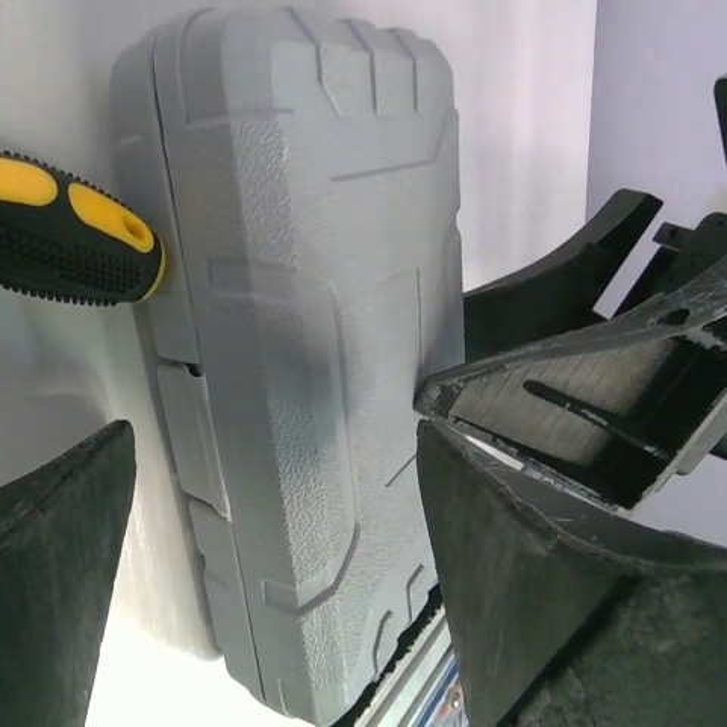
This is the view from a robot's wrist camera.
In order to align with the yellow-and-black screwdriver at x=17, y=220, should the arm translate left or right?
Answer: left
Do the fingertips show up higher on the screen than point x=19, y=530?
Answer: yes
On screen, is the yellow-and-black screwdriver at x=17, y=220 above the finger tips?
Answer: yes
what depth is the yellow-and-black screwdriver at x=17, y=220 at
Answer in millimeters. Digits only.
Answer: 106
